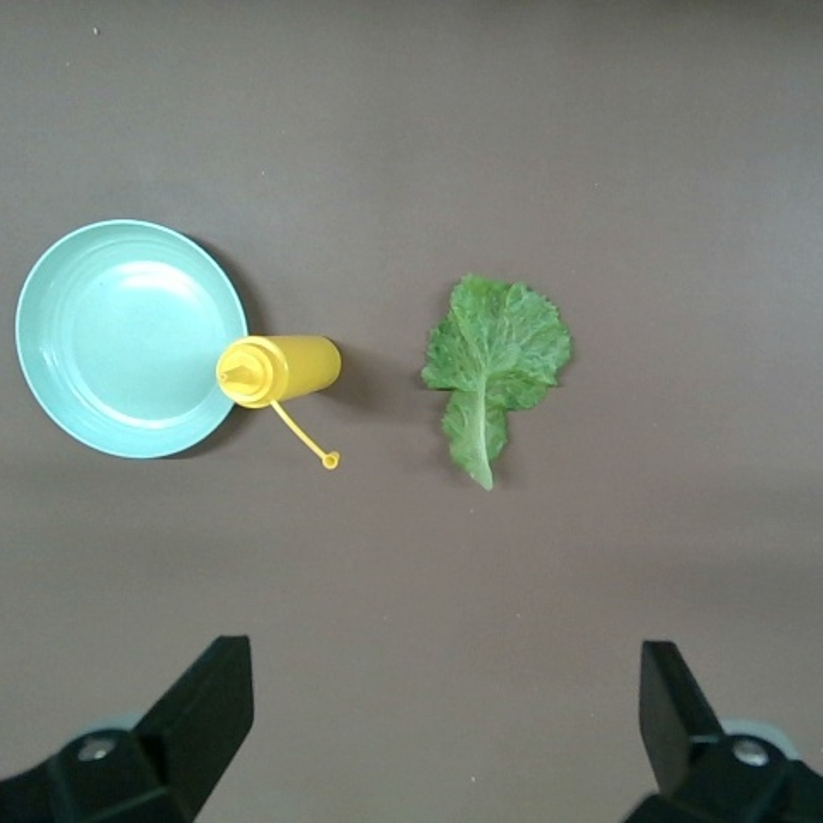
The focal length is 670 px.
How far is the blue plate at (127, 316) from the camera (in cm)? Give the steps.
True span ≈ 19.7 cm
Edges: (106, 451), (150, 224)
Span in the image = √((150 - 106)² + (451 - 224)²) = 231 px
Depth = focal length · true span / span in the image = 670 · 19.7 / 231 = 57.1 cm
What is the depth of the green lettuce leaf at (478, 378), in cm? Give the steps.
True span ≈ 13.8 cm
Edges: (446, 431), (532, 291)
Span in the image = √((532 - 446)² + (431 - 291)²) = 164 px
Depth = focal length · true span / span in the image = 670 · 13.8 / 164 = 56.4 cm
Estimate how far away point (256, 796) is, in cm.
63.4
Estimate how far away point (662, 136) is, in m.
0.54
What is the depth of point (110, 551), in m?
0.60
